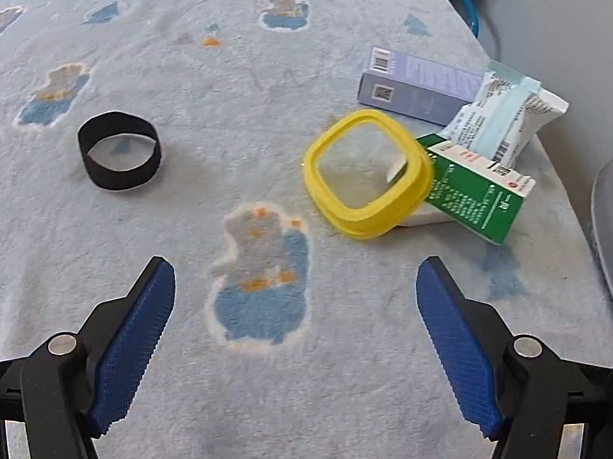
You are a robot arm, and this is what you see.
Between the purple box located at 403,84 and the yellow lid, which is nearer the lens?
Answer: the yellow lid
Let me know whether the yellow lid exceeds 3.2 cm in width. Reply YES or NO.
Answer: YES
